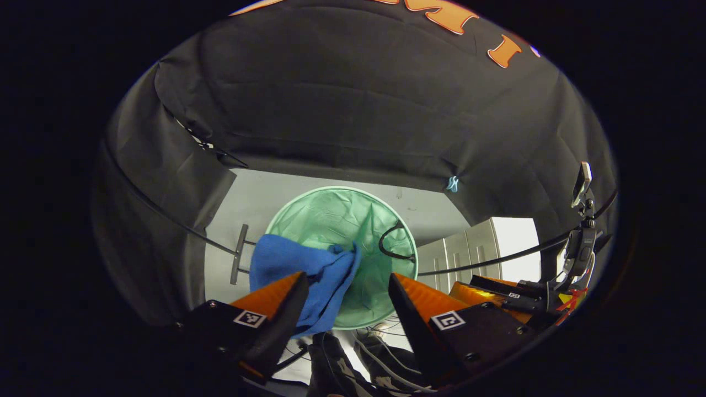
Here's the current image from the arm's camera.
The green laundry hamper located at (342, 212) sits 0.527 meters from the camera.
The distance from the camera to the point at (298, 225) is 0.438 meters.
The distance of the green laundry hamper located at (342, 212) from the black handle located at (381, 244) is about 0.159 meters.
The camera is separated from the point at (462, 201) by 1.132 meters.
